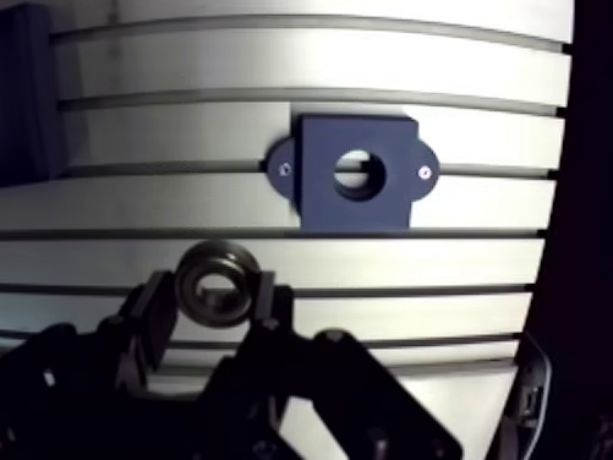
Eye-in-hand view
Camera distance of the spot at pixel (x=383, y=33)? (Unit: millimeters) Number only. -> 289
Is the spot at pixel (x=443, y=330) nearer to the point the photo was taken from than the spot at pixel (x=7, y=33)? Return a boolean. -> False
Distance of the spot at pixel (x=351, y=159) relative to the spot at pixel (x=443, y=330)? (Unit: millimeters) Number only. -> 168
Along the viewing direction, how far away is the spot at pixel (x=269, y=81)? (Unit: millimeters) Number only. -> 298
Between the spot at pixel (x=269, y=81) and the spot at pixel (x=330, y=27), what's the distance? (Unit: millimeters) Number only. -> 55
How far would I have to move to get from the spot at pixel (x=362, y=196) to the spot at pixel (x=7, y=33) in a straight line? (Unit: millimeters) Number only. -> 282
Estimate how far from the lens the spot at pixel (x=362, y=196) is. (Unit: millimeters) Number only. -> 312
